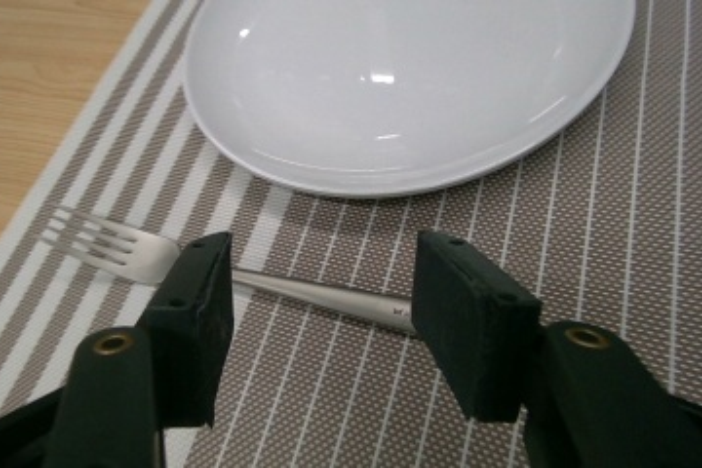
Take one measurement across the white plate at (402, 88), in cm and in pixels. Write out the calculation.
Actual size ≈ 16.8 cm
Opposite edges: (188, 98), (593, 98)
Size in pixels = 593 − 188 = 405 px
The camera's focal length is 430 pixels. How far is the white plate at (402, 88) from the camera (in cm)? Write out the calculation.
Depth = focal length × actual size / size in pixels = 430 × 16.8 / 405 = 17.8 cm
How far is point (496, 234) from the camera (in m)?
0.158
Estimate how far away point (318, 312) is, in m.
0.163
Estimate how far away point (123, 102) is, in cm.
24.7
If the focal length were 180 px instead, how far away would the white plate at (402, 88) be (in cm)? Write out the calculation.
Depth = focal length × actual size / size in pixels = 180 × 16.8 / 405 = 7.5 cm
